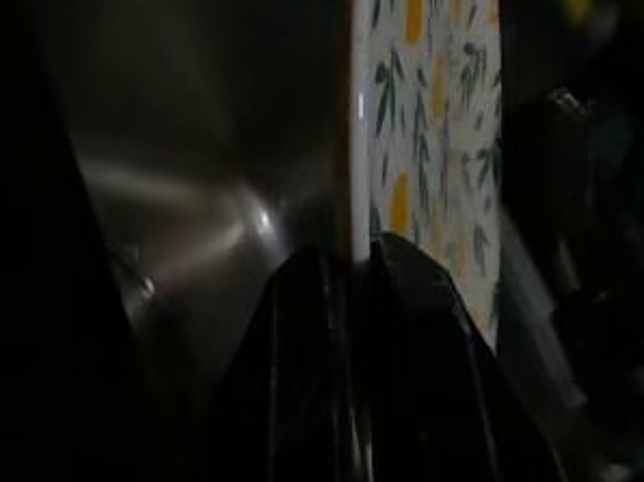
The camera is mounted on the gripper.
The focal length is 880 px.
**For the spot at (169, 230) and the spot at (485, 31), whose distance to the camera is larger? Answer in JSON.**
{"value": "spot at (169, 230)"}

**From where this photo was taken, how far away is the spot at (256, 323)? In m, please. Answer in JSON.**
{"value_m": 0.093}

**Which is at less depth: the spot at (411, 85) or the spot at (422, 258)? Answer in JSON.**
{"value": "spot at (422, 258)"}

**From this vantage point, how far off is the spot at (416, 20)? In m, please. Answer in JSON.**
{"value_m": 0.151}

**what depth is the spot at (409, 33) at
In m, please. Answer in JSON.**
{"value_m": 0.145}

